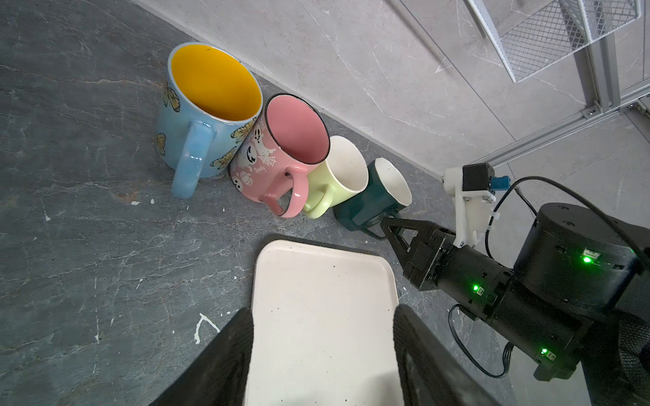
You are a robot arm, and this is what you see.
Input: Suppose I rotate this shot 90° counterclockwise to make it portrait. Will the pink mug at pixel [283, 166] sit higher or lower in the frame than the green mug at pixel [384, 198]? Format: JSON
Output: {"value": "lower"}
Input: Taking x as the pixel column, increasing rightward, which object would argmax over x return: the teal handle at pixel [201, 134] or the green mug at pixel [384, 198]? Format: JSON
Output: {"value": "the green mug"}
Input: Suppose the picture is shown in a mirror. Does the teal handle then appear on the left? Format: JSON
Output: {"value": "no"}
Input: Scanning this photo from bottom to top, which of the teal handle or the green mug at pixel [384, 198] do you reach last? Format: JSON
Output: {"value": "the teal handle"}
